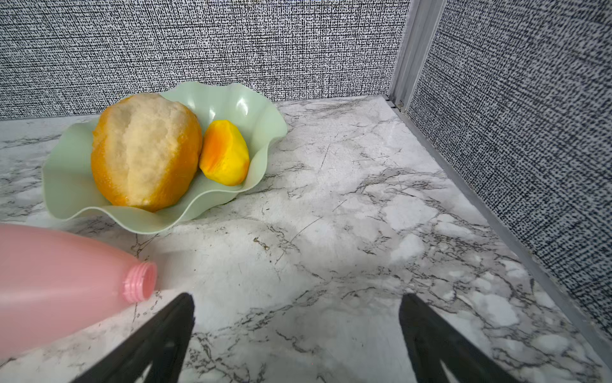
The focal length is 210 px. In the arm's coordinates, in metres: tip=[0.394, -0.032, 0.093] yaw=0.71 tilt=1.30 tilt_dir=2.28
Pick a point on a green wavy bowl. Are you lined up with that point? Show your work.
Green wavy bowl: at (73, 197)
Spot straight below the gripper: (301, 353)
Gap right in the picture ≈ -0.187 m
Gap up in the picture ≈ 0.087 m
Picture right, in the arm's axes = (cos(yaw), sin(yaw)) = (cos(0.71), sin(0.71)) = (0.758, 0.652)
Picture up, in the arm's axes = (-sin(yaw), cos(yaw)) = (-0.652, 0.758)
Move = gap right × picture right + gap up × picture up = -0.187 × (0.758, 0.652) + 0.087 × (-0.652, 0.758) = (-0.198, -0.056) m
Goal = tip + move = (0.394, -0.032) + (-0.198, -0.056) = (0.196, -0.088) m
Distance to move = √((-0.198)² + (-0.056)²) = 0.206 m
Lined up (within 0.02 m)? 0.206 ≥ 0.02, so no
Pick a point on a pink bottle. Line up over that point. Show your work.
Pink bottle: at (69, 280)
Spot straight below the gripper: (301, 353)
Gap right in the picture ≈ -0.148 m
Gap up in the picture ≈ 0.026 m
Picture right, in the arm's axes = (cos(yaw), sin(yaw)) = (cos(0.71), sin(0.71)) = (0.758, 0.652)
Picture up, in the arm's axes = (-sin(yaw), cos(yaw)) = (-0.652, 0.758)
Move = gap right × picture right + gap up × picture up = -0.148 × (0.758, 0.652) + 0.026 × (-0.652, 0.758) = (-0.129, -0.077) m
Goal = tip + move = (0.394, -0.032) + (-0.129, -0.077) = (0.265, -0.109) m
Distance to move = √((-0.129)² + (-0.077)²) = 0.150 m
Lined up before the move (within 0.02 m)? 0.150 ≥ 0.02, so no
